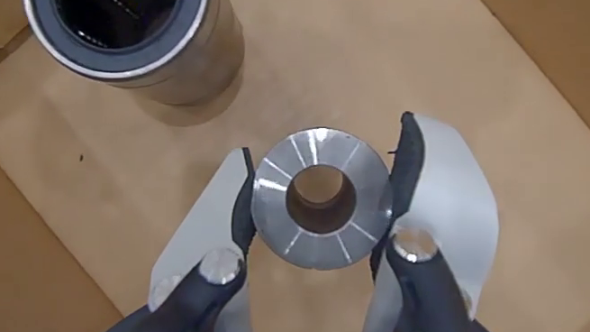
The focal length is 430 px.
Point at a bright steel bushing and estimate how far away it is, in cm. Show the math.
Position in the image: (330, 213)
Endpoints: (321, 128), (321, 269)
Size in pixels = 269 - 128 = 141 px
Real size ≈ 3.7 cm
Distance from the camera = focal length × real size / size in pixels = 430 × 3.7 / 141 = 11.3 cm
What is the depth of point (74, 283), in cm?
16.8
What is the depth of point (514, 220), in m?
0.172
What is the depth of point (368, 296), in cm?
17.5
